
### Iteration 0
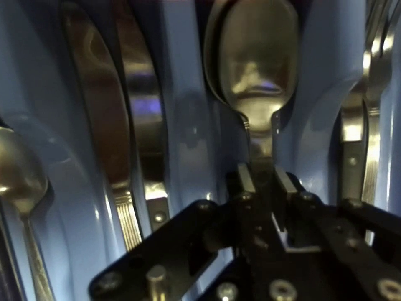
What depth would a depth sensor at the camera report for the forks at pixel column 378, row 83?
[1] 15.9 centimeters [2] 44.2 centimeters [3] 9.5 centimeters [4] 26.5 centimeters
1
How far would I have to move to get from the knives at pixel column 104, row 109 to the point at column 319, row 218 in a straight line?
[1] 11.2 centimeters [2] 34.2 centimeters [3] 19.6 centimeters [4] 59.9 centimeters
1
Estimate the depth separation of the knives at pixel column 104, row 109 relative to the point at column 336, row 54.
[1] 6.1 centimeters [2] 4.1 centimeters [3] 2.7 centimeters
3

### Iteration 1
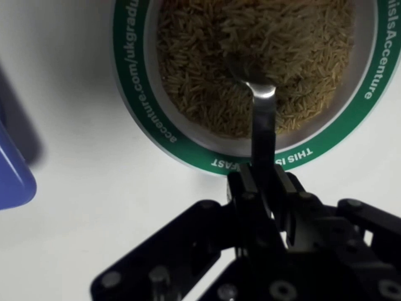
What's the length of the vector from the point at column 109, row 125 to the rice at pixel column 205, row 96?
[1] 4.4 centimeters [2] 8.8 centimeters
2

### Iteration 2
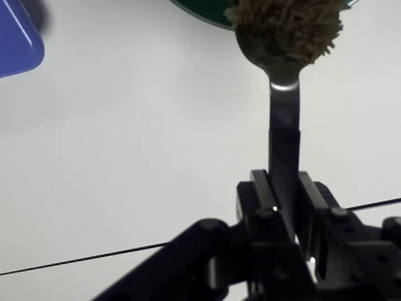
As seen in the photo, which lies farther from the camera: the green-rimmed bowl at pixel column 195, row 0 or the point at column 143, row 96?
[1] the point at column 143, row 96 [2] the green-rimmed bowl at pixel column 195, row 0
1
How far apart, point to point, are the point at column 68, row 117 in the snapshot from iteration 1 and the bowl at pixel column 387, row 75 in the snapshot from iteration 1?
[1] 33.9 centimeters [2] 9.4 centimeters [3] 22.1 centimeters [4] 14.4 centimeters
3
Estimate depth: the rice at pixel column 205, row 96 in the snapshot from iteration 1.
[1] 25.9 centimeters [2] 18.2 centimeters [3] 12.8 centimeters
2
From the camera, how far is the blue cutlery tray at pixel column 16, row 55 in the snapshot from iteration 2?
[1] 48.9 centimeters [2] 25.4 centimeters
2
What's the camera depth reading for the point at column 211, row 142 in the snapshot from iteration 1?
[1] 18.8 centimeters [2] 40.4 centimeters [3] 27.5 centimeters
1
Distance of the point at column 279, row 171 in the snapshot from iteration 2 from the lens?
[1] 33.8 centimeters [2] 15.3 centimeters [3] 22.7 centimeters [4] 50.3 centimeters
2
